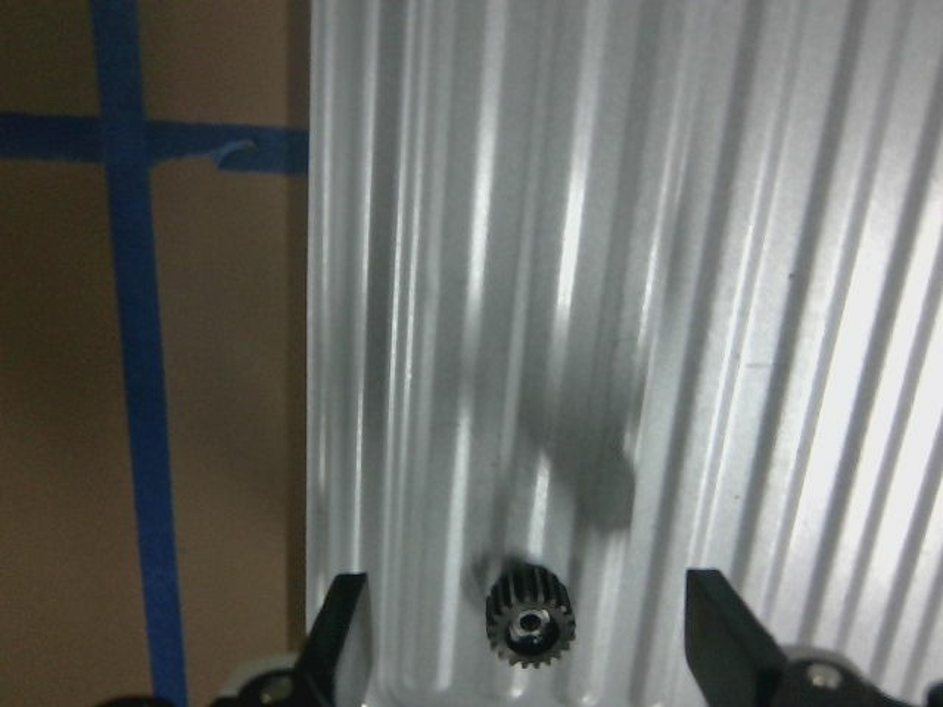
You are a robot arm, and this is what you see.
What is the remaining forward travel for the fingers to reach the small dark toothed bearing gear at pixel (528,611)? 0.009m
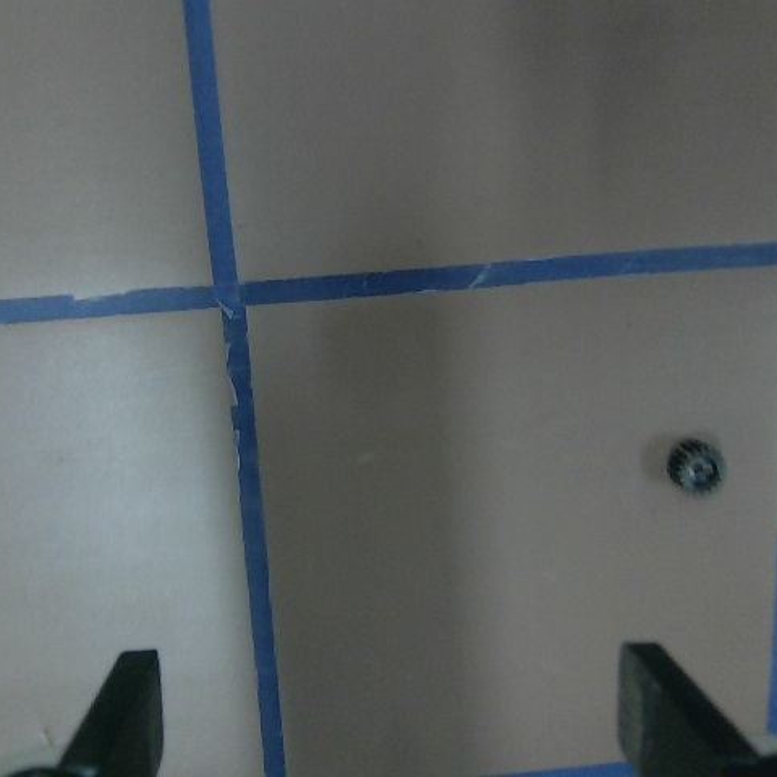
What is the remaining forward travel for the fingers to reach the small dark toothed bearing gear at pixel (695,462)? 0.171m
